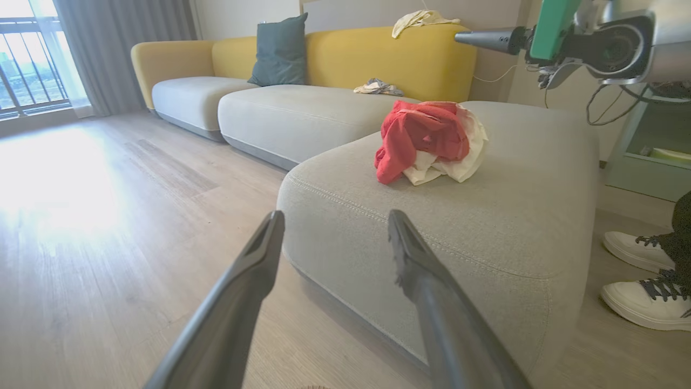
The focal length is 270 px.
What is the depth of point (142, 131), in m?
2.126
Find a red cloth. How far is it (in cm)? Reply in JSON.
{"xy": [421, 127], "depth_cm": 43.6}
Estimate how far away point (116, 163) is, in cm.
152.9
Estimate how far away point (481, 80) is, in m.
1.370
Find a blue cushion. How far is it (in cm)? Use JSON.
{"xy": [279, 69], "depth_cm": 175.7}
